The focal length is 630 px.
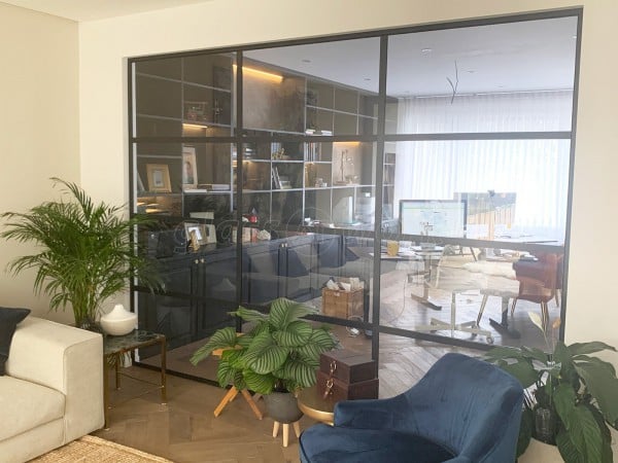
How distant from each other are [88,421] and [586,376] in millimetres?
2696

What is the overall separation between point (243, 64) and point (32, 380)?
7.75 ft

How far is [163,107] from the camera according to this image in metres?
4.65

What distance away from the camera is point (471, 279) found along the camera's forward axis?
3.56m

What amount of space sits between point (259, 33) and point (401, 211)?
1.47 metres

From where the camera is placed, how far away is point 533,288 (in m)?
3.39

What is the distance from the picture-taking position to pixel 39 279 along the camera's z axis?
14.4 ft

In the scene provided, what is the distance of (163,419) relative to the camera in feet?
13.2

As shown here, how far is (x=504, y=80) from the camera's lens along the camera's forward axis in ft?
11.0

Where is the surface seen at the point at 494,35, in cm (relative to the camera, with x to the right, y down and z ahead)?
(99, -105, 337)

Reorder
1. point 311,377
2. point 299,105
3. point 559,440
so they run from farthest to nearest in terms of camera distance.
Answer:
point 299,105 > point 311,377 > point 559,440

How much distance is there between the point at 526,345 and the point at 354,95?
1.75 meters

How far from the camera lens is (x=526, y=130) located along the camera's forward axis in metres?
3.33

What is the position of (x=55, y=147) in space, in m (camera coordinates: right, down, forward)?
(-1.90, -0.63, 4.72)

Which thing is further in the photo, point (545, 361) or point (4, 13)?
point (4, 13)

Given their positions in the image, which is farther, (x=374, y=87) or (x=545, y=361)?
(x=374, y=87)

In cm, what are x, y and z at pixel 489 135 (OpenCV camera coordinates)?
(98, -52, 342)

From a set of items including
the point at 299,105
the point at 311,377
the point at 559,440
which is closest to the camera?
the point at 559,440

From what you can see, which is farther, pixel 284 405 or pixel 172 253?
pixel 172 253

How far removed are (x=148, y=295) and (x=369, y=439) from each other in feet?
8.80

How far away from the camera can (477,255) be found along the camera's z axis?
11.6 ft

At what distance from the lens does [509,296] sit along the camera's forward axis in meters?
3.47

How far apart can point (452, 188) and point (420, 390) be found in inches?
46.3
